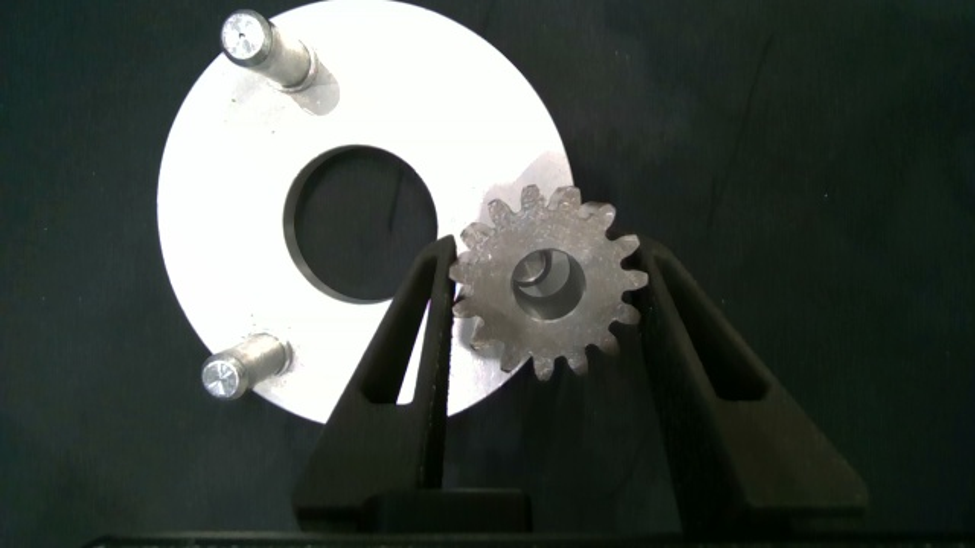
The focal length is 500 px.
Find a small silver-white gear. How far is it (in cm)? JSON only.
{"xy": [515, 282], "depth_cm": 11.0}
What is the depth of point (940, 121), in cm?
14.7
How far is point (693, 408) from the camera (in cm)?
7.8
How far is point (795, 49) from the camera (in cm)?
14.7
